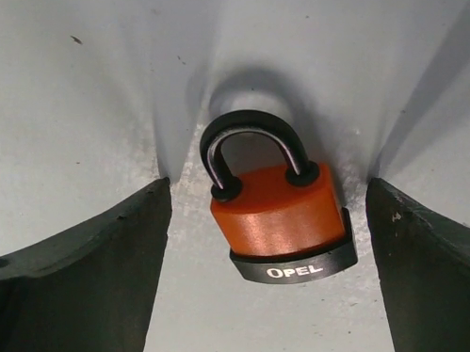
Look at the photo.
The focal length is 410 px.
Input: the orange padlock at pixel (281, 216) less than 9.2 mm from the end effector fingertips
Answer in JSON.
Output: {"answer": false}
